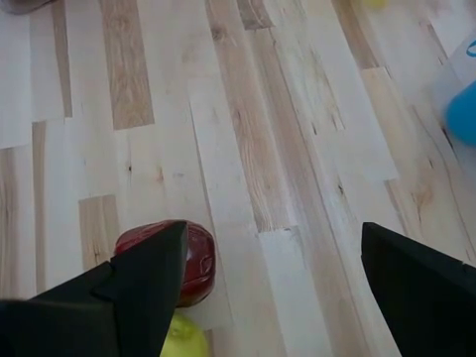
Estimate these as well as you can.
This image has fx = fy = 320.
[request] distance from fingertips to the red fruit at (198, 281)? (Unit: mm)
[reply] About 170 millimeters.
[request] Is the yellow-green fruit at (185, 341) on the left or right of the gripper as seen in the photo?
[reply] Left.
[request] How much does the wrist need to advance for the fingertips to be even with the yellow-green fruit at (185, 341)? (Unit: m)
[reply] About 0.096 meters.
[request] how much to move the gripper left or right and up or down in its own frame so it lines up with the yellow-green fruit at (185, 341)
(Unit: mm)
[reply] Left 57 millimeters, down 152 millimeters.
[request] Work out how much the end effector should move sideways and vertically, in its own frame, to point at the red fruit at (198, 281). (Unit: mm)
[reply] Left 48 millimeters, down 112 millimeters.
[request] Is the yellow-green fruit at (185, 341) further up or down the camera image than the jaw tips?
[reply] Down.
